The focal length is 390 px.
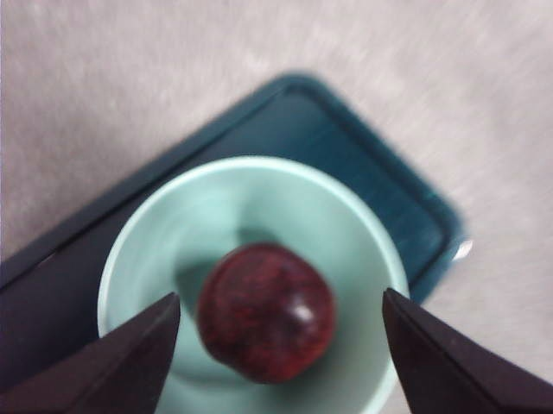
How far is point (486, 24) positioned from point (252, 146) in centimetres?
24.1

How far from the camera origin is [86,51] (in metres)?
0.247

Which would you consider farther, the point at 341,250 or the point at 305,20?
the point at 305,20

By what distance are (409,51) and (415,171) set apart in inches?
4.28

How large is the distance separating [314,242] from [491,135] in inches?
6.79

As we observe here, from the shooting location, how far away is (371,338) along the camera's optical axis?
0.177 m

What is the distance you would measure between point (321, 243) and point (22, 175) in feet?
0.541

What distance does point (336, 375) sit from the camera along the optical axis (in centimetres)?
18.2

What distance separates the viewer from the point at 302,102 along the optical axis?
0.262 m

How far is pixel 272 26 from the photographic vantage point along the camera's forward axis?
0.934 ft

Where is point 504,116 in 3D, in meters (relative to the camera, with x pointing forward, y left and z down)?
(0.299, -0.167, -0.070)

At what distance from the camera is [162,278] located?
19.0 cm

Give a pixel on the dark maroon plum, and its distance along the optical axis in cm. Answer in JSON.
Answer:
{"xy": [266, 313], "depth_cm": 15.2}

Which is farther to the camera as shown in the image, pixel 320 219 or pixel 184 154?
pixel 184 154

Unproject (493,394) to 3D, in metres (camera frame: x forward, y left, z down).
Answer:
(0.070, -0.037, 0.033)

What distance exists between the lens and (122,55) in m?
0.251

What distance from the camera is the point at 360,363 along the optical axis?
0.176m

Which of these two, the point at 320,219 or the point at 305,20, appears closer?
the point at 320,219
